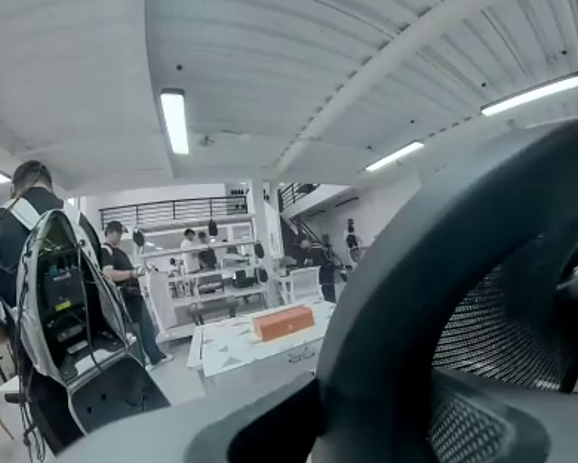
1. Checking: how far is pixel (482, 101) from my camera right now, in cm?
207.5 cm.
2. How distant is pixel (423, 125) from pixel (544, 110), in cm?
203.1 cm.
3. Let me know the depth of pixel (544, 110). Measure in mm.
1755 mm.
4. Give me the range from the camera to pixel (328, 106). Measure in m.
2.593 m.
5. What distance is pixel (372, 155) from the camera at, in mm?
4143 mm.
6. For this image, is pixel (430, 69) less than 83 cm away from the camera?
No.
